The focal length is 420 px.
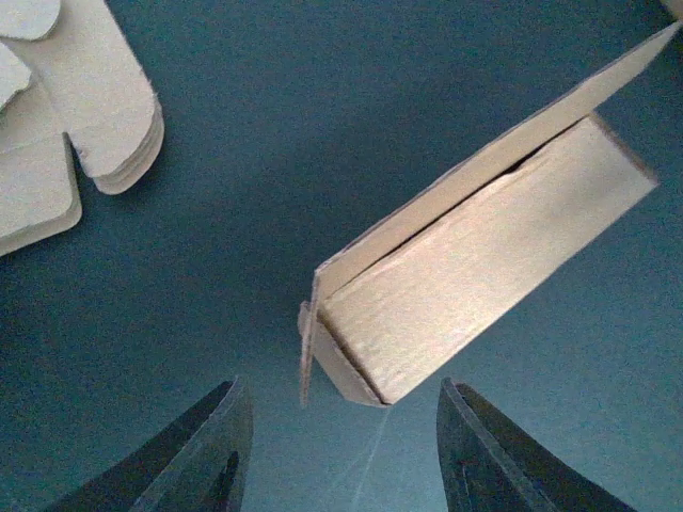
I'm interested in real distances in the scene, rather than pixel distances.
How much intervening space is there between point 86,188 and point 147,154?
4.5cm

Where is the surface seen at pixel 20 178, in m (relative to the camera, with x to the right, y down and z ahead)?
(-0.191, -0.048, 0.246)

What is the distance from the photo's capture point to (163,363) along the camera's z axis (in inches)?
9.40

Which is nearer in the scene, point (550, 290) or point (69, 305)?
point (69, 305)

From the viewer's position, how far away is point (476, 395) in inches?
3.27

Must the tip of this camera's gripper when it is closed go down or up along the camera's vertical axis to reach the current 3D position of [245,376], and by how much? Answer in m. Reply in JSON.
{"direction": "down", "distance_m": 0.035}

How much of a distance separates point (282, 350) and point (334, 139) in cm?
15.0

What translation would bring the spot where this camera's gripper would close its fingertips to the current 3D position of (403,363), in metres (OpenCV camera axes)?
(0.024, 0.008, 0.069)

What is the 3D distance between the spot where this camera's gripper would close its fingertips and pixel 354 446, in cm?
16.2

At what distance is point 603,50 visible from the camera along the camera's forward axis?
357 mm

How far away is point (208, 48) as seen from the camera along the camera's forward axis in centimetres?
30.5

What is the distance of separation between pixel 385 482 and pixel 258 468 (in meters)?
0.072

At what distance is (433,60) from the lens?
329 mm

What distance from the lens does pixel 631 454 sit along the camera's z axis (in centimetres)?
25.9

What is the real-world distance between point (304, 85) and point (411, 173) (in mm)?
102

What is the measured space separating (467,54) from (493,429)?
0.339 metres

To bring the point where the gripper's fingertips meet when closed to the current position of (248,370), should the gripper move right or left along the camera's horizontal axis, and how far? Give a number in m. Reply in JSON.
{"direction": "left", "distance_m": 0.056}

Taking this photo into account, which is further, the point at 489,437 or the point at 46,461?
the point at 46,461

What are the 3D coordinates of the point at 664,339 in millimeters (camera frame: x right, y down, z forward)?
(222, 56, 285)

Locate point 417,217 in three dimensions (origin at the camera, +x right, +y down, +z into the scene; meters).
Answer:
(0.027, -0.015, 0.152)

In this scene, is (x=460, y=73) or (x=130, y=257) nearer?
(x=130, y=257)

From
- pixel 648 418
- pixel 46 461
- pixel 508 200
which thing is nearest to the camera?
pixel 508 200

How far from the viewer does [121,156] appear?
0.247 m

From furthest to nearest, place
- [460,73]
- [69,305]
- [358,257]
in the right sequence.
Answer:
[460,73]
[69,305]
[358,257]

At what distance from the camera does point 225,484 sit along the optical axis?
80 millimetres

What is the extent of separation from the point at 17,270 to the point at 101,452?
11.7cm

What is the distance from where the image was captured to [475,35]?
343 mm
